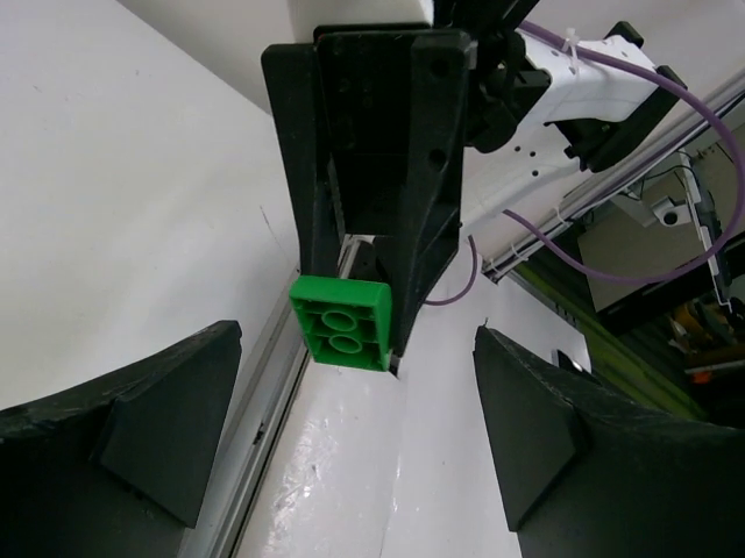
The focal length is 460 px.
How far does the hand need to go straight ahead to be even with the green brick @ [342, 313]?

2.1 centimeters

